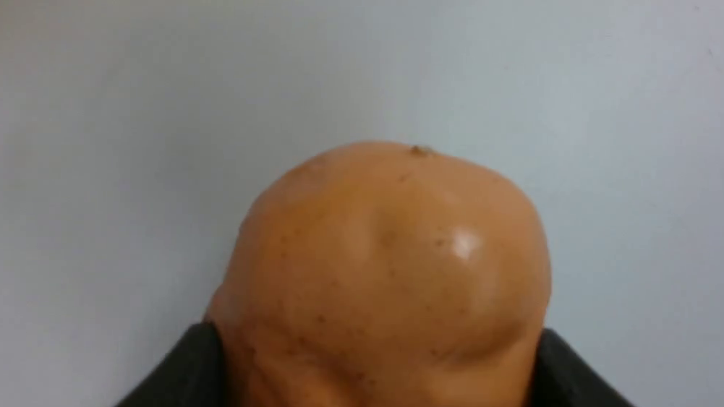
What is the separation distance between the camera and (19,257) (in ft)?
0.483

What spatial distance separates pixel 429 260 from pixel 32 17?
0.091 metres

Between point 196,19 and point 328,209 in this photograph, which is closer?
point 328,209

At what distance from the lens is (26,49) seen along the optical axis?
12.6 cm

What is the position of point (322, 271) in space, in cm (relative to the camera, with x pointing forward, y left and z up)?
(8.5, 0.5, -0.9)

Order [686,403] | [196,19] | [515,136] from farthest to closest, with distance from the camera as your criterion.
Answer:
1. [686,403]
2. [515,136]
3. [196,19]

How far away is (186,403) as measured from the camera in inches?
3.43

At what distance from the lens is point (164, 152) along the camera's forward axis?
0.463ft

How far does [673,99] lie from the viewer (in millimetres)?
159

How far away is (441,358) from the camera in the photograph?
85 millimetres

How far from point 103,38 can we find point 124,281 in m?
0.058

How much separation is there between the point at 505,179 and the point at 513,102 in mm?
18

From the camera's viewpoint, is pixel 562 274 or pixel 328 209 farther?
pixel 562 274

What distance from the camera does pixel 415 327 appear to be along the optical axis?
8.3 centimetres

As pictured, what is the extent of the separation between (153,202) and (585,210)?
107 mm

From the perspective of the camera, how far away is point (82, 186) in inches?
5.57

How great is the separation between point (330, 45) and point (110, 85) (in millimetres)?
46

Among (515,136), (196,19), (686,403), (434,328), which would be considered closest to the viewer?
(434,328)

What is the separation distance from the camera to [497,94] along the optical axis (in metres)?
0.150

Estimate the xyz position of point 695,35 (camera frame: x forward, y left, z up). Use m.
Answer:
(0.153, -0.077, 0.039)

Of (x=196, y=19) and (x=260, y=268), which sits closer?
(x=260, y=268)

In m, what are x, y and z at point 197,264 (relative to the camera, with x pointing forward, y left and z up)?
(0.156, 0.040, -0.015)

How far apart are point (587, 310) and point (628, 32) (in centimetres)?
7.8
